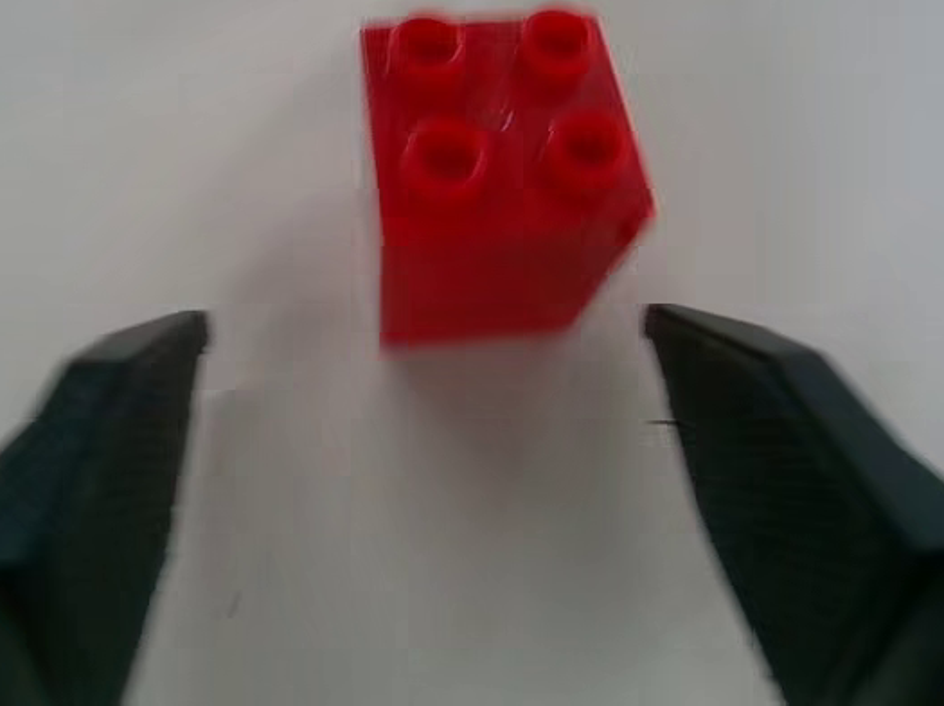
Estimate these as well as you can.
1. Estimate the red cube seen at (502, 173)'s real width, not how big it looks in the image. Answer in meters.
About 0.032 m.
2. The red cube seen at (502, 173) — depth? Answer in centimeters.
Its depth is about 8.9 cm.
